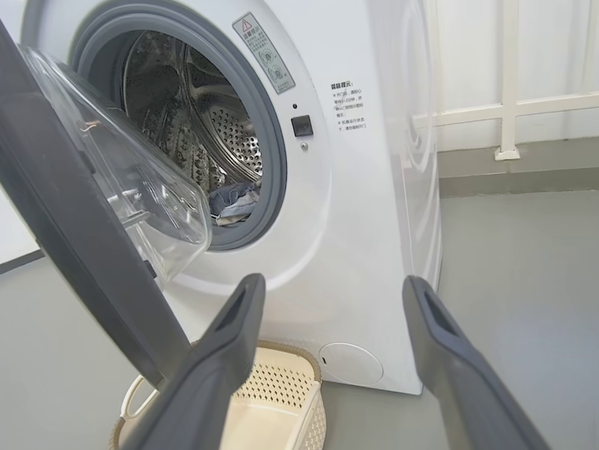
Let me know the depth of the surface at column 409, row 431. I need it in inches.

19.1 in

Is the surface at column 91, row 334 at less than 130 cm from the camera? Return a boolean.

true

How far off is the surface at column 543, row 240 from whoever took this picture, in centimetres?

74.8 cm

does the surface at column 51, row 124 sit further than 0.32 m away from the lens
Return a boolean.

false

